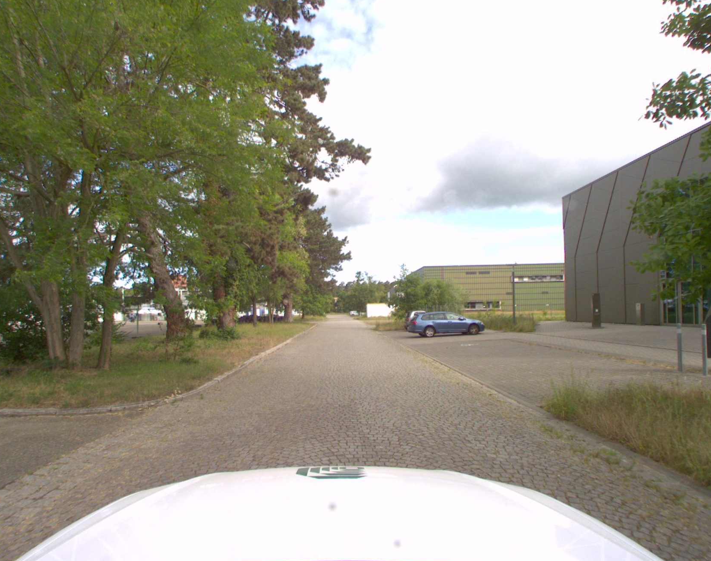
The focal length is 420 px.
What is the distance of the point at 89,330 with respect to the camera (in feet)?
34.2

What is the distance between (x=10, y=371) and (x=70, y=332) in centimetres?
143

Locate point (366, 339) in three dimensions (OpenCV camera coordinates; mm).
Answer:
(484, 3233, 22617)

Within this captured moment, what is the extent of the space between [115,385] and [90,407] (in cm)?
128

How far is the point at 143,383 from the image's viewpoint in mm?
8025

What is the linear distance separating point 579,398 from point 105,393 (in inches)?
308

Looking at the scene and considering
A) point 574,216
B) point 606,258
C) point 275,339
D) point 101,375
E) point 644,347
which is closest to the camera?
point 101,375

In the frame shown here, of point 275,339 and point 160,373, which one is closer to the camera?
point 160,373

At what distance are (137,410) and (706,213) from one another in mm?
8518

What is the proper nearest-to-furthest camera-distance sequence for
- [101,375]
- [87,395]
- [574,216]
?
[87,395], [101,375], [574,216]

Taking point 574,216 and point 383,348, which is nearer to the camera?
point 383,348

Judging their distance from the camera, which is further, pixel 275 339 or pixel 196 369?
pixel 275 339

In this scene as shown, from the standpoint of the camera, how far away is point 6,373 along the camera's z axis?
27.6ft

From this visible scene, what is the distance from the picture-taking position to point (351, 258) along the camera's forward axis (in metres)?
49.7

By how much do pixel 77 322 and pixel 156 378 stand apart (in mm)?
2681

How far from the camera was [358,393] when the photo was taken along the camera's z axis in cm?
758

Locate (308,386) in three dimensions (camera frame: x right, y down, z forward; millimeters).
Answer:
(-1012, 2183, 8504)

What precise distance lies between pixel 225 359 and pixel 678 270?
35.3 ft

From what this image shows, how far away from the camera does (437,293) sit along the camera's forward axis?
72.7 metres

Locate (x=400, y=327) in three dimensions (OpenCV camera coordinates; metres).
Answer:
(3.58, 3.89, 34.67)

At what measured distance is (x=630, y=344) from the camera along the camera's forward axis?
15989 mm

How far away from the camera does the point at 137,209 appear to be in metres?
6.34

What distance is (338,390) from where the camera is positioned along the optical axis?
26.1 feet
